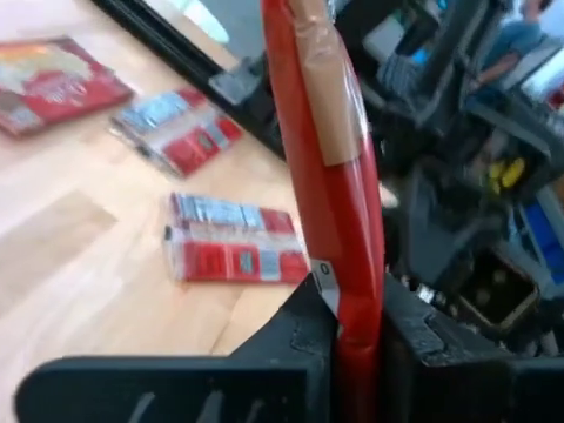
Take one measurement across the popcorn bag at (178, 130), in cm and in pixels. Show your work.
Real span ≈ 10.8 cm
Opposite edges: (144, 100), (210, 159)
Span in the image = √((210 − 144)² + (159 − 100)²) = 89 px
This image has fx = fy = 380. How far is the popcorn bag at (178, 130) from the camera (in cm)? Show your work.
Distance from the camera = focal length × real span ÷ span in the image = 380 × 10.8 ÷ 89 = 46.1 cm
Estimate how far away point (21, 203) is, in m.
0.313
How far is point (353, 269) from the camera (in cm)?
7.0
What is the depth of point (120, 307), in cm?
31.4
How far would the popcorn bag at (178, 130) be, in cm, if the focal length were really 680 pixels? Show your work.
Distance from the camera = focal length × real span ÷ span in the image = 680 × 10.8 ÷ 89 = 82.5 cm
